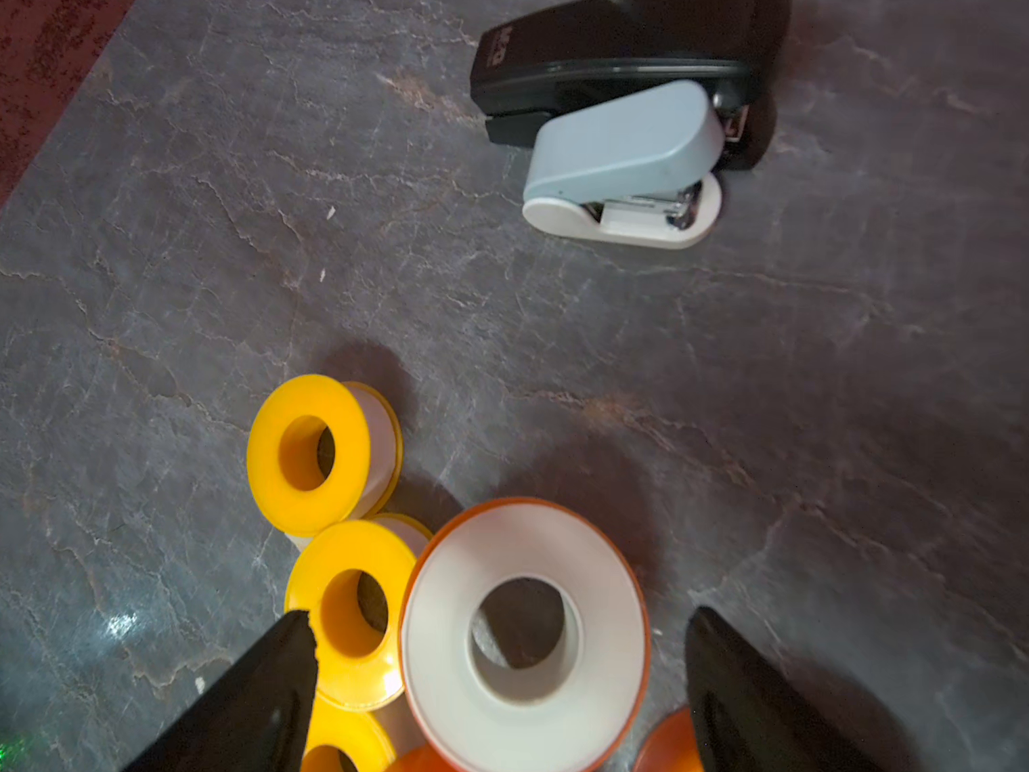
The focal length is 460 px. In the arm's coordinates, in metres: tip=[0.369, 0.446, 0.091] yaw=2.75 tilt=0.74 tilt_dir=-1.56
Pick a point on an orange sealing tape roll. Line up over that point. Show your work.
Orange sealing tape roll: pixel (304, 500)
Spot straight below the gripper: (542, 593)
Offset right in the picture ≈ -0.094 m
Offset up in the picture ≈ 0.023 m
Picture right, in the arm's axes = (cos(yaw), sin(yaw)) = (cos(2.75), sin(2.75)) = (-0.924, 0.382)
Picture up, in the arm's axes = (-sin(yaw), cos(yaw)) = (-0.382, -0.924)
Move = offset right × picture right + offset up × picture up = -0.094 × (-0.924, 0.382) + 0.023 × (-0.382, -0.924) = (0.078, -0.057) m
Goal = tip + move = (0.369, 0.446) + (0.078, -0.057) = (0.447, 0.389) m
Distance to move = √(0.078² + (-0.057)²) = 0.097 m
Lined up before the move (within 0.02 m)? 0.097 ≥ 0.02, so no
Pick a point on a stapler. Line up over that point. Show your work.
Stapler: pixel (562, 60)
Spot straight below the gripper: (542, 593)
Offset right in the picture ≈ 0.012 m
Offset up in the picture ≈ 0.152 m
Picture right, in the arm's axes = (cos(yaw), sin(yaw)) = (cos(2.75), sin(2.75)) = (-0.924, 0.382)
Picture up, in the arm's axes = (-sin(yaw), cos(yaw)) = (-0.382, -0.924)
Move = offset right × picture right + offset up × picture up = 0.012 × (-0.924, 0.382) + 0.152 × (-0.382, -0.924) = (-0.069, -0.136) m
Goal = tip + move = (0.369, 0.446) + (-0.069, -0.136) = (0.300, 0.310) m
Distance to move = √((-0.069)² + (-0.136)²) = 0.153 m
Lined up before the move (within 0.02 m)? 0.153 ≥ 0.02, so no
